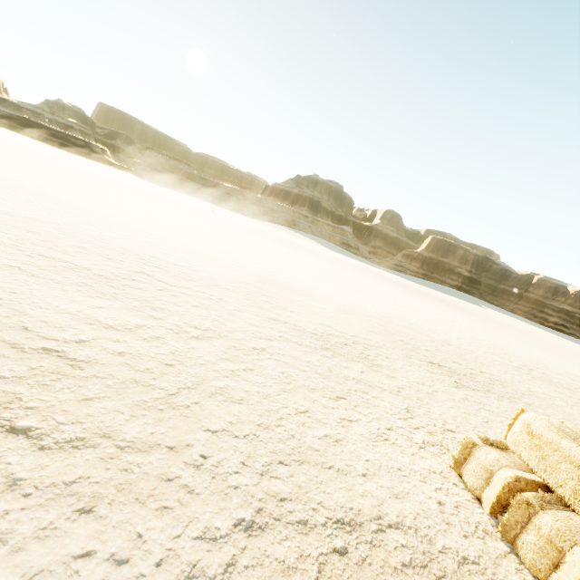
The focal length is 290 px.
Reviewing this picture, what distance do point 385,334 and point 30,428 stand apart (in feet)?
22.8

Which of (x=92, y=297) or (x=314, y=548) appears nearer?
(x=314, y=548)

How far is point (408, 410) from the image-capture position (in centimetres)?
379

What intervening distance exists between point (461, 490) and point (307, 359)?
2211 millimetres

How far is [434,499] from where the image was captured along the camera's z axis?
241 centimetres

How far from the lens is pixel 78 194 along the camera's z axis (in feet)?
39.0

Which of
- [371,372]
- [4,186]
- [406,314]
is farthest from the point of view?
[406,314]

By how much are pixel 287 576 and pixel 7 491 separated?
147 cm

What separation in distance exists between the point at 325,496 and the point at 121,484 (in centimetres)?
133

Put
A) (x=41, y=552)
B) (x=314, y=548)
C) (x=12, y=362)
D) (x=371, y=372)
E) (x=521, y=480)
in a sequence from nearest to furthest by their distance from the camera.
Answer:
1. (x=41, y=552)
2. (x=314, y=548)
3. (x=12, y=362)
4. (x=521, y=480)
5. (x=371, y=372)

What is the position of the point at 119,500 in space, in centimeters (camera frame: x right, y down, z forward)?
(-92, 114, 157)

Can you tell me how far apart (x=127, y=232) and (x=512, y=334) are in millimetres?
26020

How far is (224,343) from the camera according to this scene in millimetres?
3760

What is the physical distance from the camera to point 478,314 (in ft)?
111

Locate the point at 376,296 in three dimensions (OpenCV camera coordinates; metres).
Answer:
(4.33, 0.34, 14.52)

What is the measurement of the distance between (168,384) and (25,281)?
8.04 ft

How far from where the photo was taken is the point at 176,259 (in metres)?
7.18

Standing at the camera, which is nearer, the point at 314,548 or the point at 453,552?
the point at 314,548

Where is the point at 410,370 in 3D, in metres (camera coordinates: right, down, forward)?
(2.26, 1.50, 5.43)

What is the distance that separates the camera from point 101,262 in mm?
5059

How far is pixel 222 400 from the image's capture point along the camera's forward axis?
2.67 m

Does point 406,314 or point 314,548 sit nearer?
point 314,548

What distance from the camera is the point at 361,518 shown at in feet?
6.53
